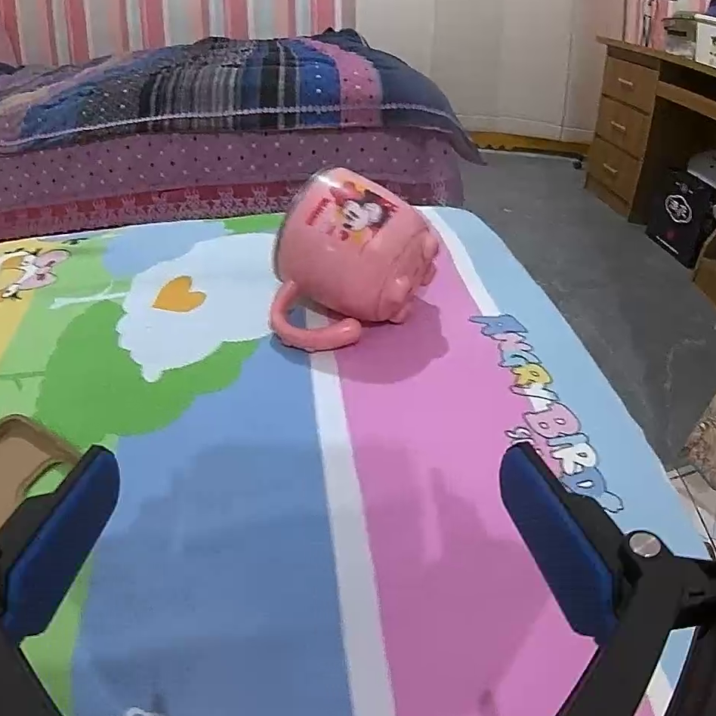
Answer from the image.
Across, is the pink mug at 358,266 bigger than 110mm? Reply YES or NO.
NO.
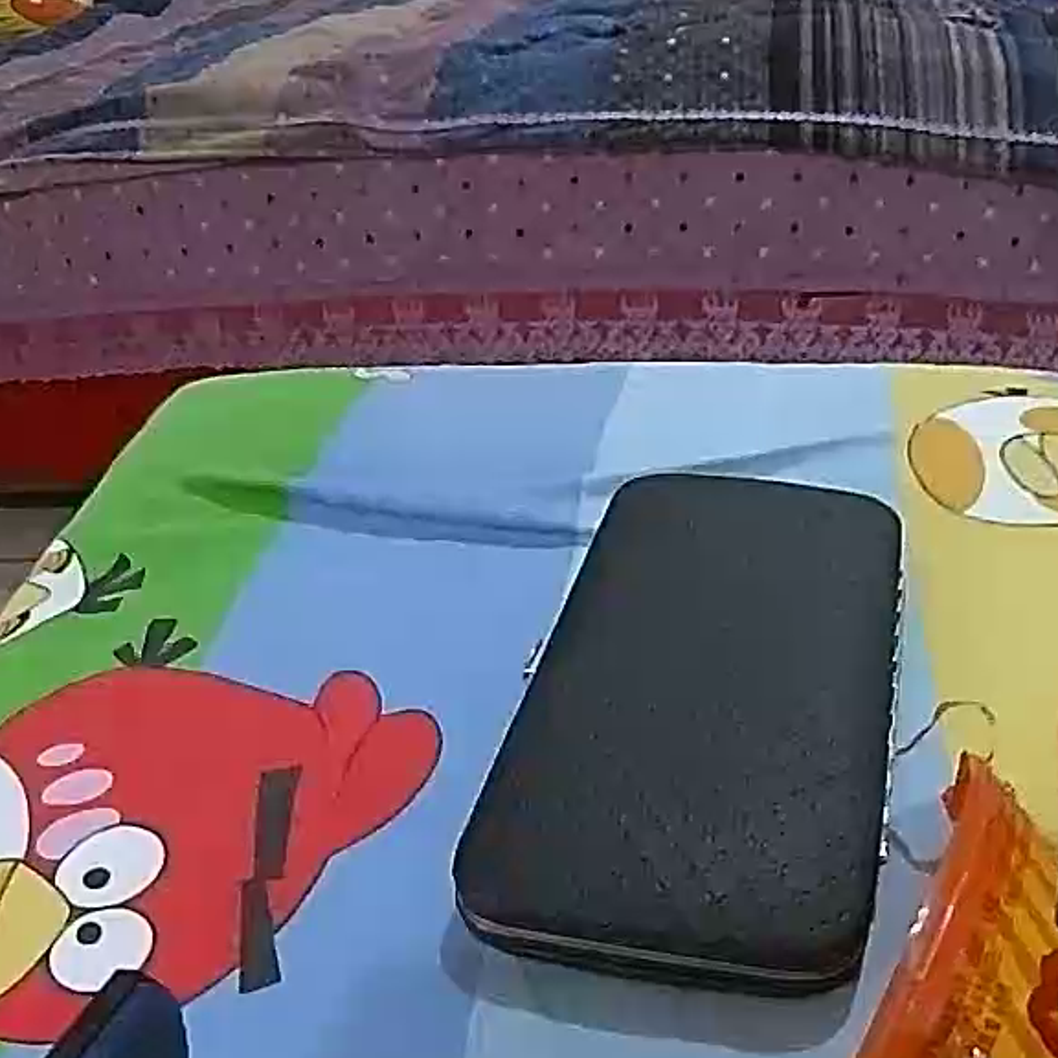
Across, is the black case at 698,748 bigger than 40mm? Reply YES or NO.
YES.
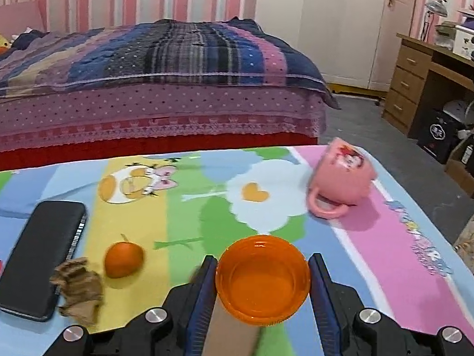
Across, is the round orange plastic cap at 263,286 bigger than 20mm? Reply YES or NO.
YES.
